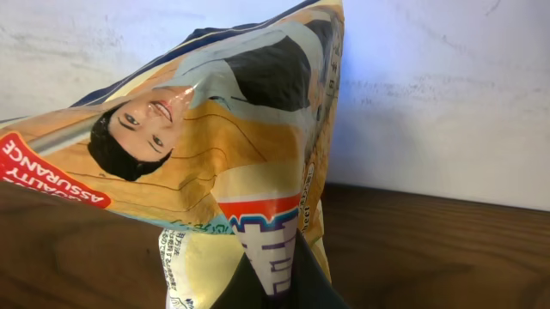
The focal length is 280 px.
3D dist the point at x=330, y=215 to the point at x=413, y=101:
0.145 m
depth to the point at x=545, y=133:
0.197 m
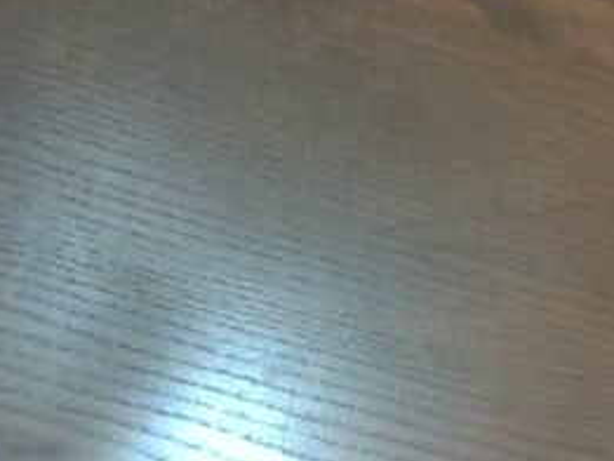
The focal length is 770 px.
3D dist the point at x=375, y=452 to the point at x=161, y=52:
0.163 m
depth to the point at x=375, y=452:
0.287 m
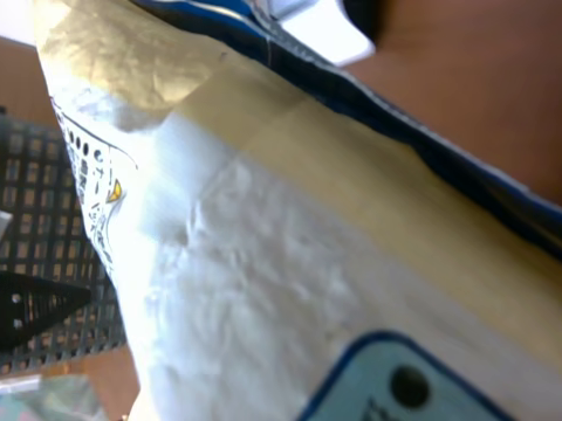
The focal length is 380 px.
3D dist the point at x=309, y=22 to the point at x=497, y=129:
0.167 m
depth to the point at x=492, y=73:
0.256 m
